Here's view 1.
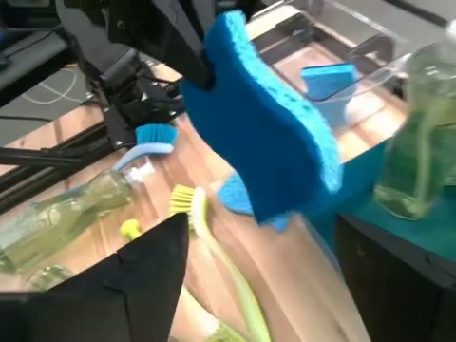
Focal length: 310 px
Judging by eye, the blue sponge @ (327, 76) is 388 millimeters from the camera.
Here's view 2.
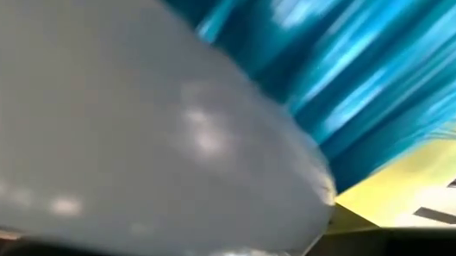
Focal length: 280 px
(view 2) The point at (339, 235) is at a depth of 50 millimeters.
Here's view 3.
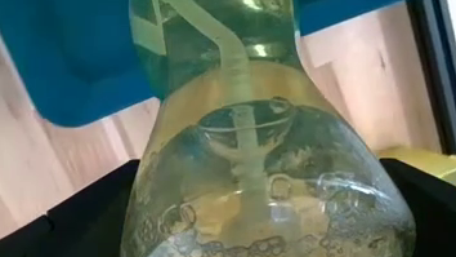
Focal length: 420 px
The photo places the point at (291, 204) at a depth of 68 millimeters.
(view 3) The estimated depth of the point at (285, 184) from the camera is 70 millimeters.
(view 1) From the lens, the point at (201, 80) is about 176 millimeters away.
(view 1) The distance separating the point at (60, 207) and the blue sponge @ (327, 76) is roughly 410 millimeters.
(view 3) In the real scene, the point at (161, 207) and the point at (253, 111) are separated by 25 millimeters, point to point.
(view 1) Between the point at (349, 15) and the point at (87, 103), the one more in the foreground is the point at (349, 15).
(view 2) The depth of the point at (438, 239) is 36 millimeters.
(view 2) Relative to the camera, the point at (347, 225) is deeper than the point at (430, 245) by 23 millimeters.
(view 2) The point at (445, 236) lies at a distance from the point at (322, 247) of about 23 millimeters.
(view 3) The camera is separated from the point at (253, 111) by 81 millimeters.
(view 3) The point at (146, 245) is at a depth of 73 millimeters.
